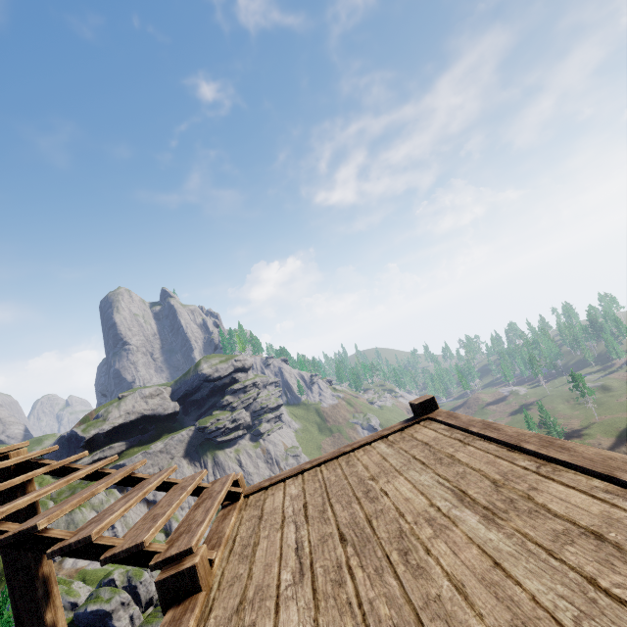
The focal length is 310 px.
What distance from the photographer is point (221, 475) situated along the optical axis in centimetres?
7338

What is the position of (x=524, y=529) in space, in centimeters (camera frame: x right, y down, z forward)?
(121, 124, 179)

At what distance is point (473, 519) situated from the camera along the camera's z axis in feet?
6.67

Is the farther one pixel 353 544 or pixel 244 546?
pixel 244 546

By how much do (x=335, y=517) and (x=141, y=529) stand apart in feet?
5.45

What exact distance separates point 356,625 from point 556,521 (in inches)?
48.6

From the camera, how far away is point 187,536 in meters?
2.63

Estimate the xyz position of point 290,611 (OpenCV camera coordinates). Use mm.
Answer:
(-136, 1762, 1852)

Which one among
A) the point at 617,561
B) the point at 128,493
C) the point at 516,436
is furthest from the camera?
the point at 128,493

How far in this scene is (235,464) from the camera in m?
75.9

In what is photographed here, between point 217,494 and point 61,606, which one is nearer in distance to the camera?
point 217,494

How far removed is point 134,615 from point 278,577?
152 feet

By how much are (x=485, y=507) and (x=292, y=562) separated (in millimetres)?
1432

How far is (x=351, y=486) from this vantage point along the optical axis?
3.26m

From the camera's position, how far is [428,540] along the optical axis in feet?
6.57

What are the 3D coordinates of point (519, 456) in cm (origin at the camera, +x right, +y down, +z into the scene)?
(169, 117, 258)

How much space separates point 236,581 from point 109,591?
46.5 metres

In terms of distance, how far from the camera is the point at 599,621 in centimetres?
120

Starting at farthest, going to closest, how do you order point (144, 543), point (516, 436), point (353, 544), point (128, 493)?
point (128, 493), point (516, 436), point (144, 543), point (353, 544)

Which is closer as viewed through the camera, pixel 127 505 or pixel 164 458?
pixel 127 505

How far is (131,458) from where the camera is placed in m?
66.3

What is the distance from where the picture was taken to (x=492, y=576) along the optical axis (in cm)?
157

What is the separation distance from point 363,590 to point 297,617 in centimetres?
41
